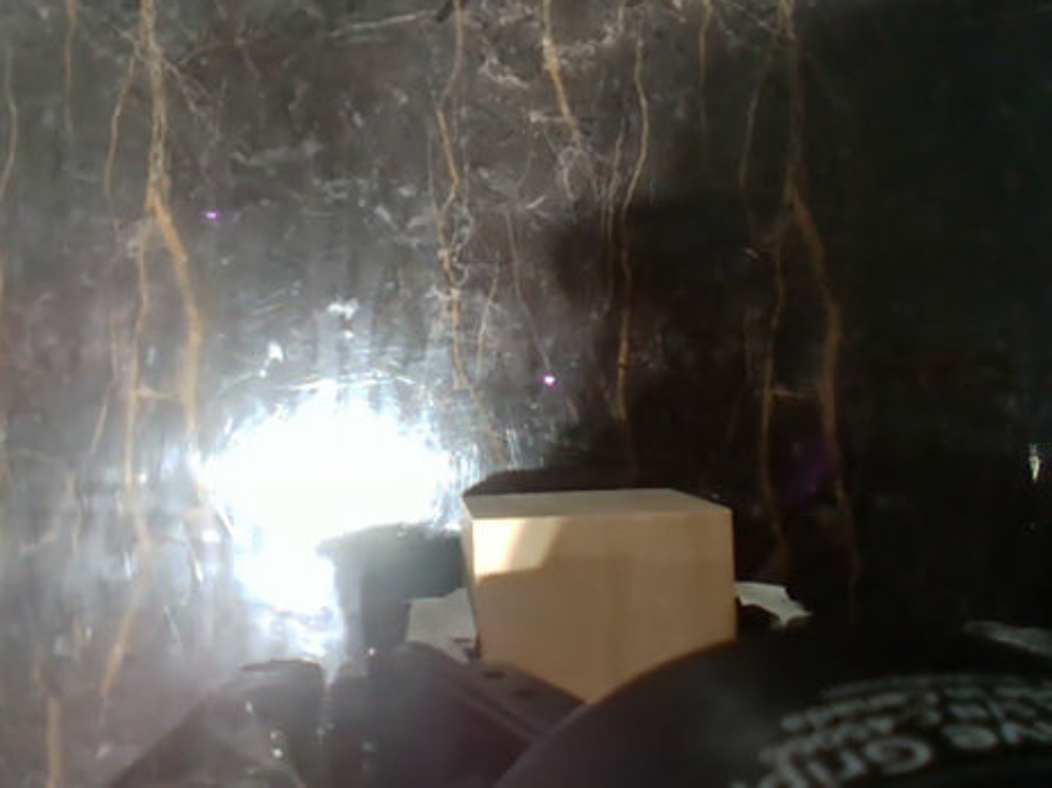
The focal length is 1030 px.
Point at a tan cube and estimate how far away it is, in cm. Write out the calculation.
Location: (603, 584)
Edge pixels: (473, 600), (732, 591)
Apparent span = √((732 − 473)² + (600 − 591)²) = 259 px
Real span ≈ 4.5 cm
Depth = focal length × real span / apparent span = 1030 × 4.5 / 259 = 17.9 cm
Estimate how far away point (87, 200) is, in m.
0.242
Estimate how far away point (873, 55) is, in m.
0.236
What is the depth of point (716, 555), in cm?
18.1
